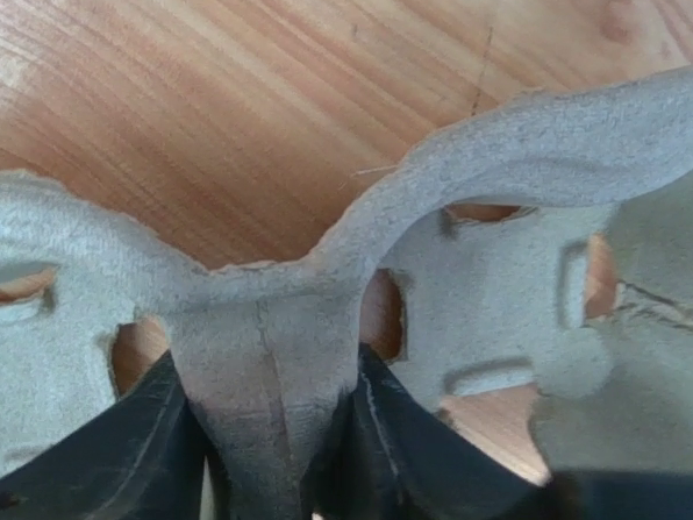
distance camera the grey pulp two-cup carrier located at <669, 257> 15.1 cm.
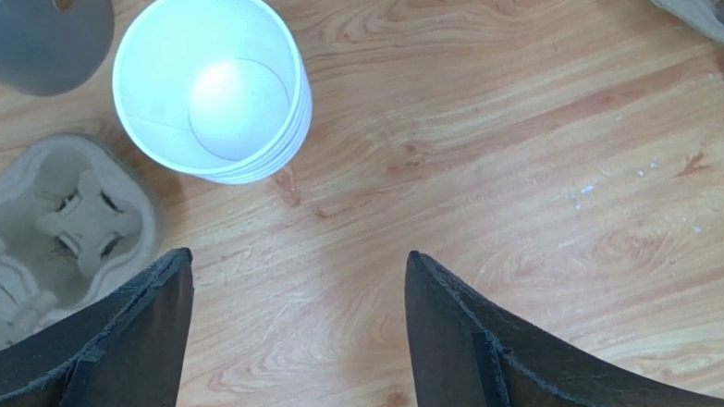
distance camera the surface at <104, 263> 40.0 cm.
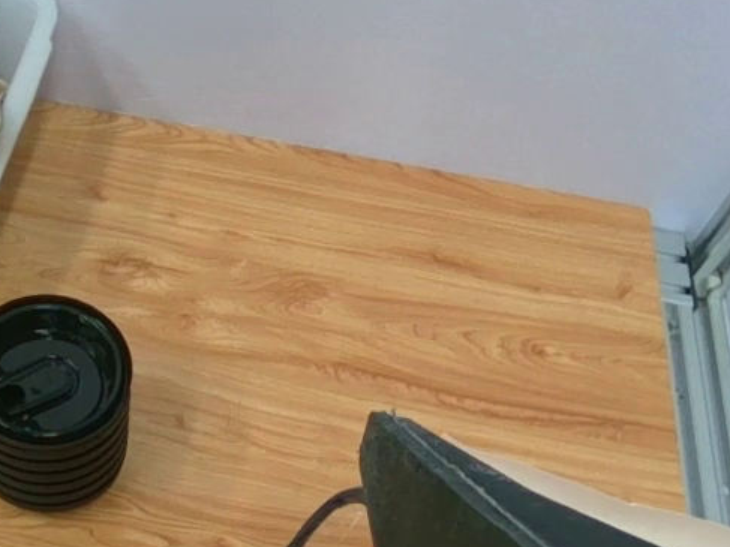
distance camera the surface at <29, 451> 46.2 cm.
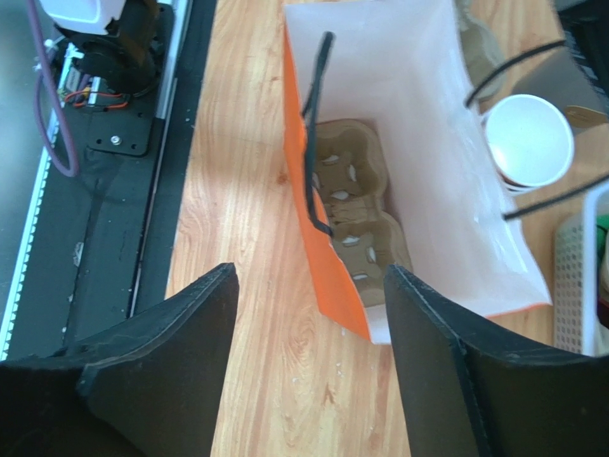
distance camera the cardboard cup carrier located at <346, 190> 51.2 cm.
